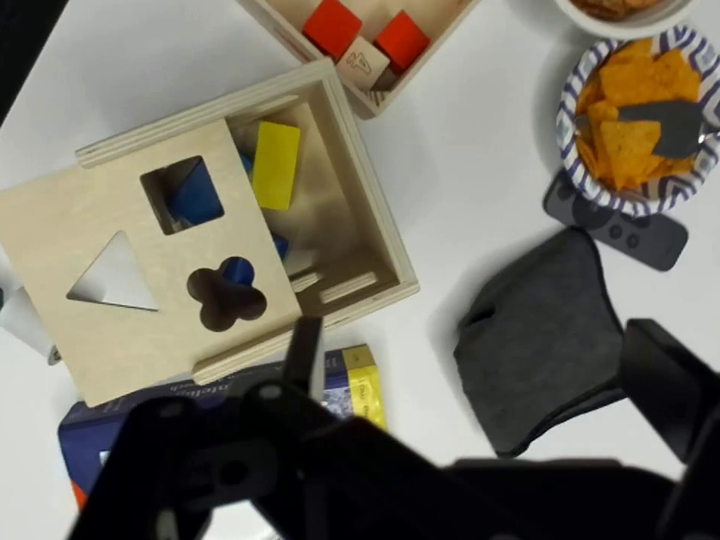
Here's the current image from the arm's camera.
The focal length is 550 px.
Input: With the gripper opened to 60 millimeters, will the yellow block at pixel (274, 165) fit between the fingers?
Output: yep
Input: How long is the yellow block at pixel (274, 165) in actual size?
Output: 60 millimeters
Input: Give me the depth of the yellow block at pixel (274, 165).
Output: 392 millimeters
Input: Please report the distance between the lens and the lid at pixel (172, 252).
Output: 308 millimeters
